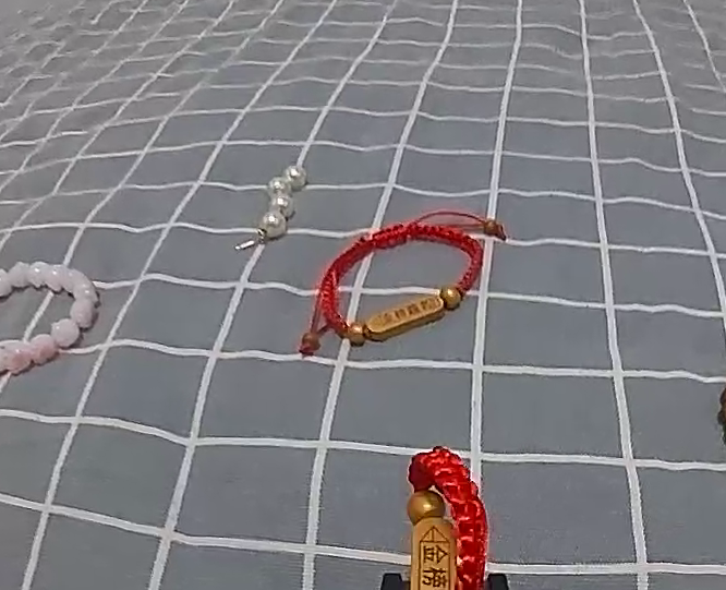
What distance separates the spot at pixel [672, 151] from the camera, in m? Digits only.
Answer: 0.334
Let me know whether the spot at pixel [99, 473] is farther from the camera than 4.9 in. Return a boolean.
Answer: true
